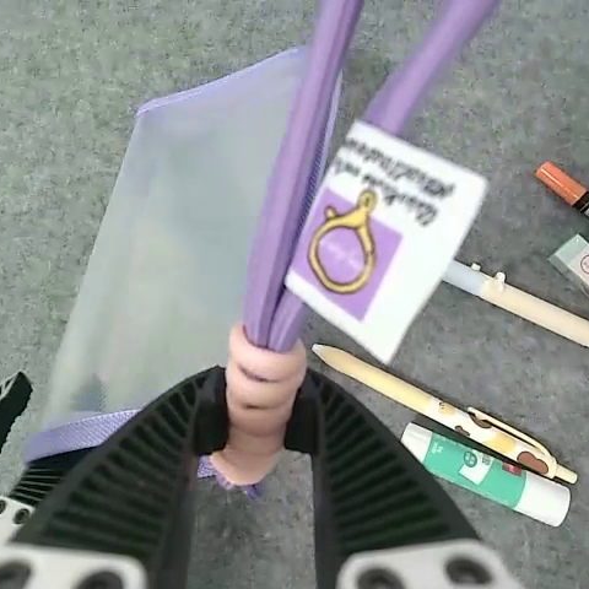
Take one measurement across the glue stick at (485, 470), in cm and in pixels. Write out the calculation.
Real span ≈ 1.9 cm
Edges: (476, 494), (492, 456)
Apparent span = √((492 − 476)² + (494 − 456)²) = 41 px
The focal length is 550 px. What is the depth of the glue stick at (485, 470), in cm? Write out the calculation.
Distance = focal length × real span ÷ apparent span = 550 × 1.9 ÷ 41 = 25.5 cm
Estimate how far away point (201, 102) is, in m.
0.341
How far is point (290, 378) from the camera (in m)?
0.115
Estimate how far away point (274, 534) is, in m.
0.301
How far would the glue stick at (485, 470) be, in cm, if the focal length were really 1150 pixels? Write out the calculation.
Distance = focal length × real span ÷ apparent span = 1150 × 1.9 ÷ 41 = 53.3 cm
